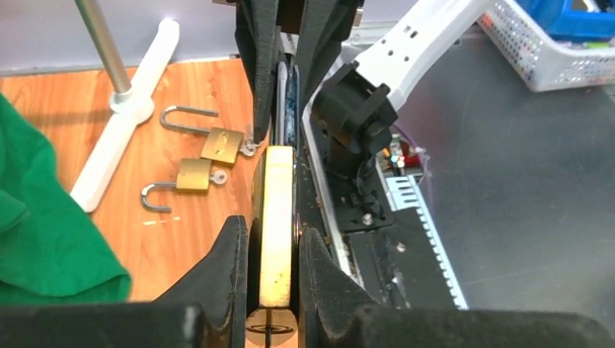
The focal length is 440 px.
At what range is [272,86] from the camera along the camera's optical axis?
0.182 m

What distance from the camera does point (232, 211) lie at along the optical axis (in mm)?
534

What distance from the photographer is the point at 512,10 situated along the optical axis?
2.260 ft

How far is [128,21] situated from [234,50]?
0.596 ft

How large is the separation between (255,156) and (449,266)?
0.913 feet

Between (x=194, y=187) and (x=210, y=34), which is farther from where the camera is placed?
(x=210, y=34)

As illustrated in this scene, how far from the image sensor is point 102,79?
2.141 feet

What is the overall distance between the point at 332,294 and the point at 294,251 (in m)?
0.037

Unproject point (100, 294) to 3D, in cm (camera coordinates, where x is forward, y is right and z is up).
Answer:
(44.9, -22.0, -12.9)

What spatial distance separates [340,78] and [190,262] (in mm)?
266

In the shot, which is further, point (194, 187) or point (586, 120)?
point (586, 120)

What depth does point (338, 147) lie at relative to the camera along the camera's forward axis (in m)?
0.531

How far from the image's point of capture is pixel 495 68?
2.444 ft

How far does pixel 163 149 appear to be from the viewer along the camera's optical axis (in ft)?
1.911

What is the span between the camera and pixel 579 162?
2.081ft

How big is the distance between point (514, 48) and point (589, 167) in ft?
0.722

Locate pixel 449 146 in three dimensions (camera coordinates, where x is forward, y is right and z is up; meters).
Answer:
(0.630, 0.199, 0.039)

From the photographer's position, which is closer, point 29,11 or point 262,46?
point 262,46

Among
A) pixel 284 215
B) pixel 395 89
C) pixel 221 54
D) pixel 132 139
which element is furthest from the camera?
pixel 221 54

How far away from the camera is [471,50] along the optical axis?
769 millimetres

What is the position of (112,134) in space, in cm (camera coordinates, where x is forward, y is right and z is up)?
(56.3, -25.8, 5.3)

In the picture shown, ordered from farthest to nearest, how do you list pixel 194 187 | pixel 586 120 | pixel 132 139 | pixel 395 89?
pixel 586 120, pixel 132 139, pixel 194 187, pixel 395 89

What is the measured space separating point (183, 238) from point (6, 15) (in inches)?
18.16
